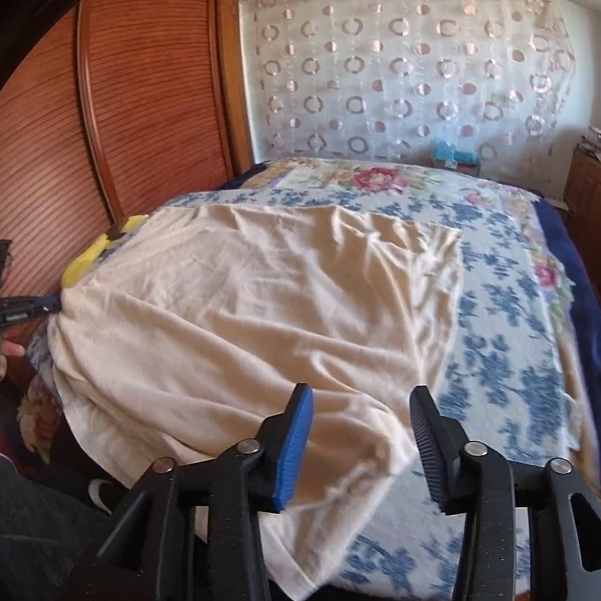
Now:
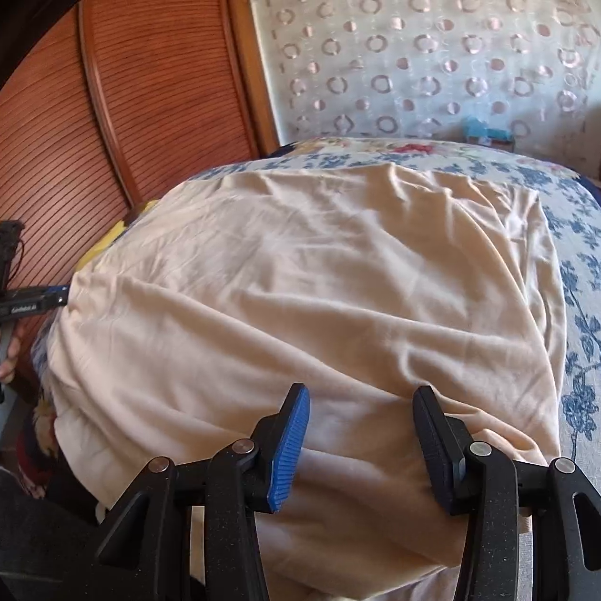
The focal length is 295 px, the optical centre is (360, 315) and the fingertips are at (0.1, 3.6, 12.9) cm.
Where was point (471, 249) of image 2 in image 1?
[377, 285]
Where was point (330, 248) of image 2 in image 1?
[277, 282]
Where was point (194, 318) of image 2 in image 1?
[178, 330]
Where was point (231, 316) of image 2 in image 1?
[207, 330]
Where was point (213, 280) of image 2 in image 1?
[192, 303]
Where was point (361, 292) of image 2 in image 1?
[295, 316]
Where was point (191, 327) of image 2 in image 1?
[176, 337]
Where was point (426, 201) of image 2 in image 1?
[355, 244]
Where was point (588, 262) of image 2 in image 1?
[491, 291]
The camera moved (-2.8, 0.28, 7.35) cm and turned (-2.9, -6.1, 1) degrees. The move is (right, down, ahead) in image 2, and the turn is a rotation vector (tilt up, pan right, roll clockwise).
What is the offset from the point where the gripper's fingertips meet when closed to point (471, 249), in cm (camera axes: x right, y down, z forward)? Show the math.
Match in image 1: (377, 285)
Lens distortion: too large to triangulate
Depth by eye: about 16.9 cm
Right of the camera: about 6.8 cm
Down from the camera: about -4.1 cm
From the fingertips = (right, down, depth) - fingertips = (6.8, -4.1, 16.9) - (0.1, 3.6, 12.9) = (6.7, -7.7, 4.0) cm
Would closing now pinch that exact spot? no
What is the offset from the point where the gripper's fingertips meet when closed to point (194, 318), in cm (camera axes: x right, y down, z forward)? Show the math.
Match in image 1: (178, 330)
Lens distortion: too large to triangulate
Depth by eye: about 17.0 cm
Right of the camera: about -10.8 cm
Down from the camera: about 0.2 cm
From the fingertips = (right, down, depth) - fingertips = (-10.8, 0.2, 17.0) - (0.1, 3.6, 12.9) = (-10.9, -3.4, 4.1) cm
Would closing now pinch that exact spot? no
